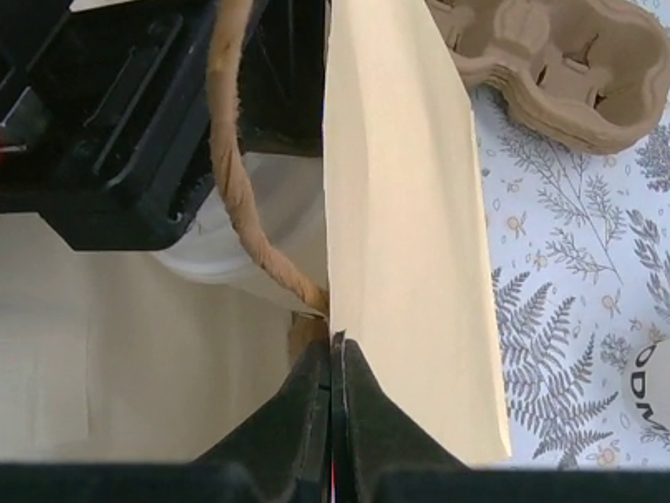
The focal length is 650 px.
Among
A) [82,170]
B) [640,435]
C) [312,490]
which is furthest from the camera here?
[640,435]

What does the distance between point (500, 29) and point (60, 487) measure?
0.438 metres

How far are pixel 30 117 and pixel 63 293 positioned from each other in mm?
327

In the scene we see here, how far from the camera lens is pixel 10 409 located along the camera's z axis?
1.273 ft

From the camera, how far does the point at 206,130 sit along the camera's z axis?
11.7 cm

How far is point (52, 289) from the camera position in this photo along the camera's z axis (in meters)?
0.404

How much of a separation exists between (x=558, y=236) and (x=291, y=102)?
1.118 feet

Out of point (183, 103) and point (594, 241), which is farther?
point (594, 241)

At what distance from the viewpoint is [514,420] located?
17.01 inches

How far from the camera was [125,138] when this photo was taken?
0.332 ft

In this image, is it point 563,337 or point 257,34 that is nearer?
point 257,34

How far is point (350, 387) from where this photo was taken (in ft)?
0.361

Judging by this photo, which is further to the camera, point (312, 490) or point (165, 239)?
point (165, 239)

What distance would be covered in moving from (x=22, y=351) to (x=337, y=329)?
12.68 inches

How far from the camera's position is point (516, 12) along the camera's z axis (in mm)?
428

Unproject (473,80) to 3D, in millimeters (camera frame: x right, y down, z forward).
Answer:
(90, -110, 424)

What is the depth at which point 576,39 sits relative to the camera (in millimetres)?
461

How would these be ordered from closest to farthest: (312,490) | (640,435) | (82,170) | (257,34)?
(312,490) → (82,170) → (257,34) → (640,435)

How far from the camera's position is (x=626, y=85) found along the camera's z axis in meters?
0.448

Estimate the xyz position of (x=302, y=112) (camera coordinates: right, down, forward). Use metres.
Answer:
(-0.009, -0.038, 0.179)

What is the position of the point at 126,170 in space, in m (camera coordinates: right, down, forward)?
(-0.031, -0.012, 0.097)

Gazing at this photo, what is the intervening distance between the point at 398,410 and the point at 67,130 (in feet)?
0.229

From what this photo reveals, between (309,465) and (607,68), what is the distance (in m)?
0.462
